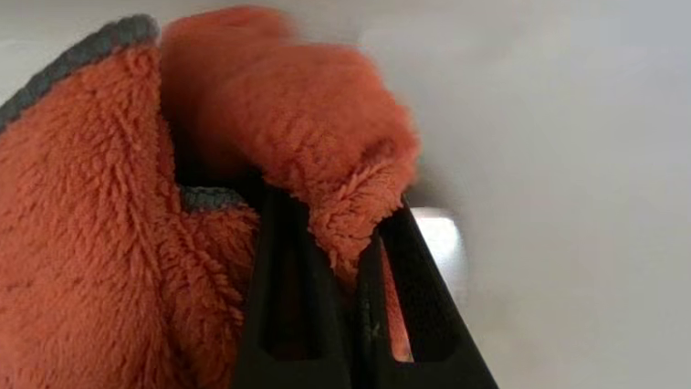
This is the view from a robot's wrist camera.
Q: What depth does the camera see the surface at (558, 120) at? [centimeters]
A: about 18.0 cm
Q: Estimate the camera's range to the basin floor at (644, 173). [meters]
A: about 0.180 m
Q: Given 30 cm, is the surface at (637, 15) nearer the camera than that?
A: yes
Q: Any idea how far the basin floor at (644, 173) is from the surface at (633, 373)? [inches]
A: about 2.3 in
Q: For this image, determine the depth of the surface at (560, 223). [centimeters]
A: about 17.9 cm
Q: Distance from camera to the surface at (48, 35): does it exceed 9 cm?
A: yes
